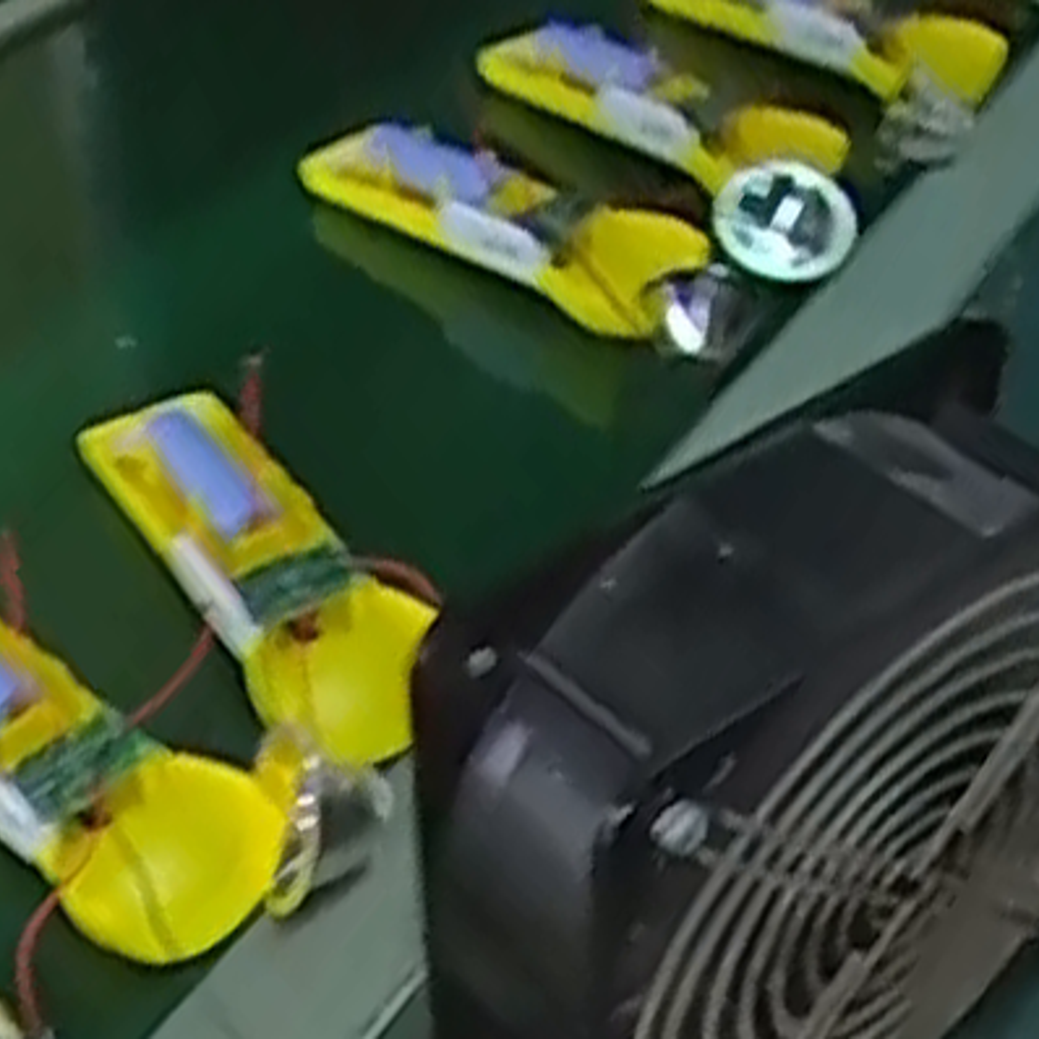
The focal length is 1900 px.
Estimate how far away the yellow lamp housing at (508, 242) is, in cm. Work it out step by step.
Endpoints: (304, 154), (667, 284)
True size ≈ 12.3 cm
Apparent size = √((667 − 304)² + (284 − 154)²) = 386 px
Depth = focal length × true size ÷ apparent size = 1900 × 12.3 ÷ 386 = 60.5 cm
